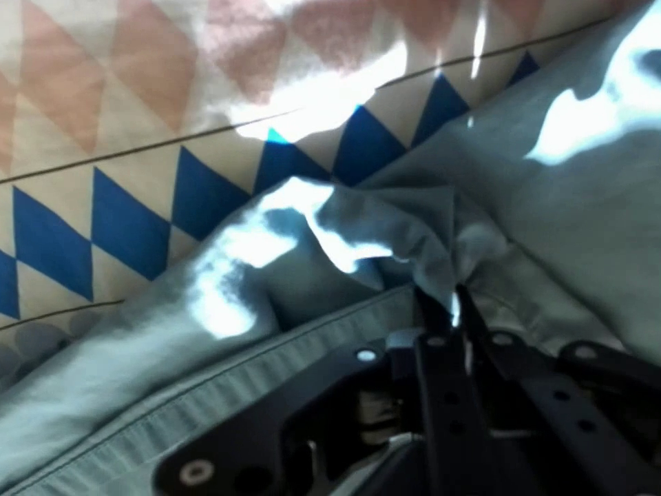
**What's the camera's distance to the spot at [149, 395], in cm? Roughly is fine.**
17

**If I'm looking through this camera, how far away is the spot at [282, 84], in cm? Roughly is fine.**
14

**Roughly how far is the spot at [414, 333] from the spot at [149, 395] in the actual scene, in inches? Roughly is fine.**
4

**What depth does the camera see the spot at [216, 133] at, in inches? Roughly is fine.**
6

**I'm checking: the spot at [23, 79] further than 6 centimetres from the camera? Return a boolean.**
true

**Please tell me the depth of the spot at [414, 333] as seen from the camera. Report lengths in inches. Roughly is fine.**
5

